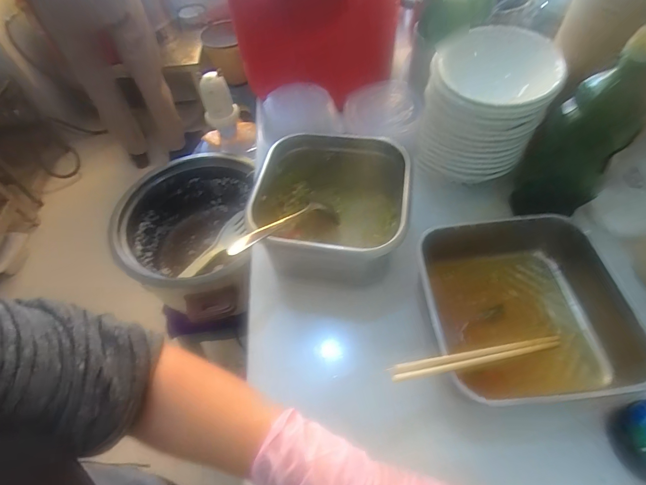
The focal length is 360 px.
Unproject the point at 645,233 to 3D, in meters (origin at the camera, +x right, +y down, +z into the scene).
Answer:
(0.393, -0.011, 0.440)

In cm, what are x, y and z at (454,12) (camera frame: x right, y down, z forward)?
(18.1, -31.6, 49.7)

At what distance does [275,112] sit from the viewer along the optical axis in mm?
564

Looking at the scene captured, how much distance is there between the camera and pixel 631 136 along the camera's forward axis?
1.280 ft

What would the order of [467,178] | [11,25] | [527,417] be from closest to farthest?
[527,417] < [467,178] < [11,25]

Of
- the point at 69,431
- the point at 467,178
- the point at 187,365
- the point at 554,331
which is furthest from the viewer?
the point at 467,178

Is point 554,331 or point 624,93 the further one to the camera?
point 554,331

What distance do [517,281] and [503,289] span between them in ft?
0.070

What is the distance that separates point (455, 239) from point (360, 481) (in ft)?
0.915

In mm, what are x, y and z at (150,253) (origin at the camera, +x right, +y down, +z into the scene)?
(-394, 24, 822)

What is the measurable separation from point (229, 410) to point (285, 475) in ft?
0.219

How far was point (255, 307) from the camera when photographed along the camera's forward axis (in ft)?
1.485

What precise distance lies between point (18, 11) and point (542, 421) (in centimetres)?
204.6

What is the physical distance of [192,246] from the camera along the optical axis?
34.82 inches

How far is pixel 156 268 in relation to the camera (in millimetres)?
833

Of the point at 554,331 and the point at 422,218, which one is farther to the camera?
the point at 422,218

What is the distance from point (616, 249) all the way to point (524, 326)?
0.513ft

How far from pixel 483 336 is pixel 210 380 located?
0.301 meters

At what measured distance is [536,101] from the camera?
41.2 centimetres

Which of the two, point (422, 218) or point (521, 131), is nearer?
point (521, 131)

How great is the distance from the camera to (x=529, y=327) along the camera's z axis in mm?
415

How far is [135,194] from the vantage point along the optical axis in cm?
80.0

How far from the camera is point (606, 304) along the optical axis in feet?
1.416
